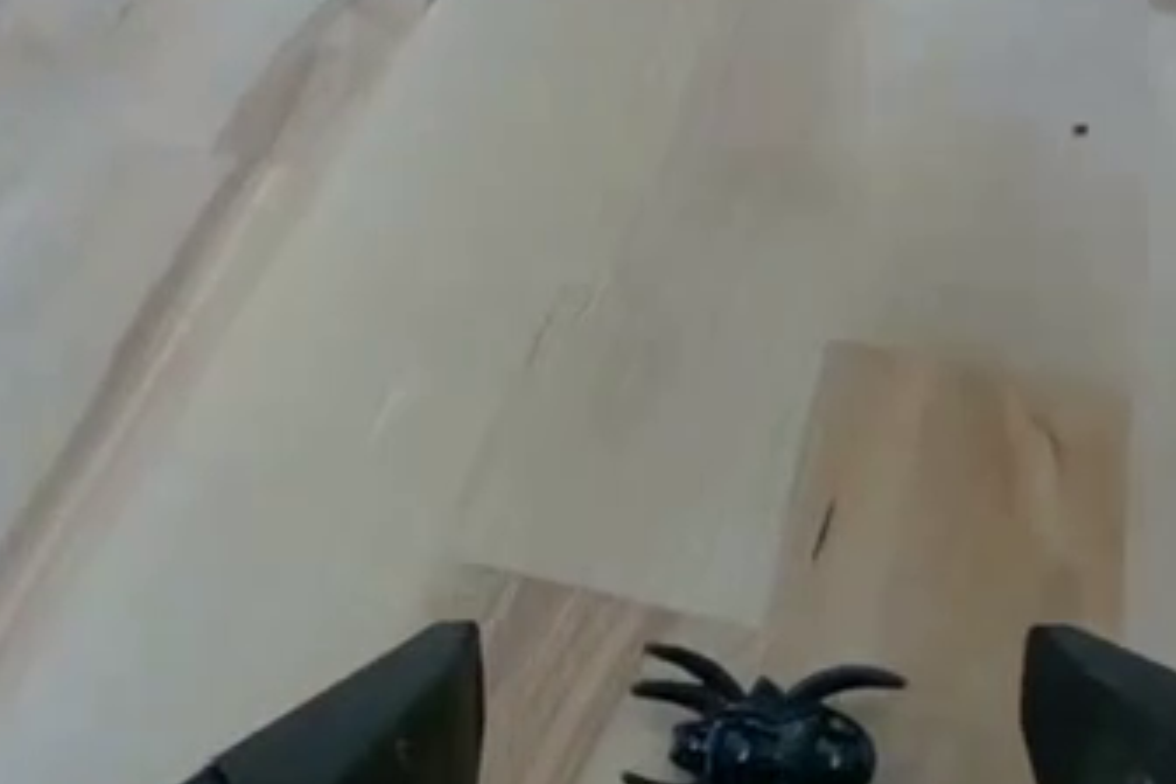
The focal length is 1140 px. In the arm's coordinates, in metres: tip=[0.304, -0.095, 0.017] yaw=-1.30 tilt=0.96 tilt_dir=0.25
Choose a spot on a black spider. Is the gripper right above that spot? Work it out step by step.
Black spider: pixel (778, 757)
Going straight down, the gripper lands at: (739, 759)
Offset right in the image: about 0.005 m
Offset up in the image: about 0.000 m
Image right, in the arm's axes = (cos(yaw), sin(yaw)) = (cos(-1.30), sin(-1.30)) = (0.267, -0.964)
Image up, in the arm's axes = (-sin(yaw), cos(yaw)) = (0.964, 0.267)
Move = offset right * image right + offset up * image up = 0.005 * (0.267, -0.964) + 0.000 * (0.964, 0.267) = (0.001, -0.005) m
Goal = tip + move = (0.304, -0.095) + (0.001, -0.005) = (0.305, -0.100) m
Distance to move = sqrt(0.001^2 + (-0.005)^2) = 0.005 m
Lined up (within 0.02 m)? 0.005 < 0.02, so yes
